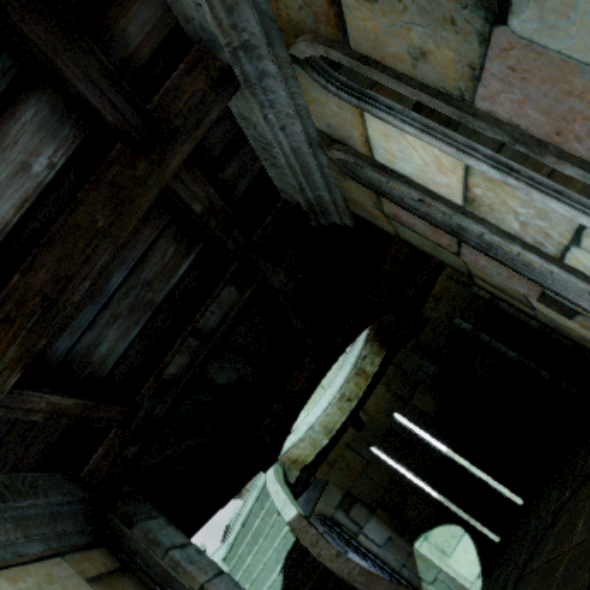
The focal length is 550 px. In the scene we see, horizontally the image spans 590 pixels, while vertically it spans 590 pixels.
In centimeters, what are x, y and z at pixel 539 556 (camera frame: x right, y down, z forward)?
(390, 415, 832)

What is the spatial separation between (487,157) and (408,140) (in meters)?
0.52

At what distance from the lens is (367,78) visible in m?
2.75

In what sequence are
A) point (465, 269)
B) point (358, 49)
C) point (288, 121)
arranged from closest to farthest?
point (358, 49) < point (288, 121) < point (465, 269)

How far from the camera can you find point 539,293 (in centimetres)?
352

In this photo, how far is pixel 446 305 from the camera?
1189 centimetres

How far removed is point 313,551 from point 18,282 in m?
6.29

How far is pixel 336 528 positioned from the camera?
1262 centimetres

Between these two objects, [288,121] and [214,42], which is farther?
[288,121]

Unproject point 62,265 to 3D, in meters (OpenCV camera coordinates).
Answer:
(-1.18, -0.15, 2.95)

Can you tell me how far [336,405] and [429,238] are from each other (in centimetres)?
672

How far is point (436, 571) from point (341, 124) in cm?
1090

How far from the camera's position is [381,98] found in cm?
272

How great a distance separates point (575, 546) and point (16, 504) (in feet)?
22.4

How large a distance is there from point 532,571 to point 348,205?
22.9 ft

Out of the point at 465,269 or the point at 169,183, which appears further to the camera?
the point at 465,269

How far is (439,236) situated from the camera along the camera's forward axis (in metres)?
3.80

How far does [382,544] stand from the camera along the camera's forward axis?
39.1ft

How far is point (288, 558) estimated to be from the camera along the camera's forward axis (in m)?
8.14

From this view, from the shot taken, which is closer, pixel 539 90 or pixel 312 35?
pixel 539 90

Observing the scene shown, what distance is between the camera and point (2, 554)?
133 inches

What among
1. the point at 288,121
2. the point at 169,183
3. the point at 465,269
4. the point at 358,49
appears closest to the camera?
the point at 358,49

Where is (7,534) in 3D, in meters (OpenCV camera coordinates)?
(-1.76, 1.49, 3.51)
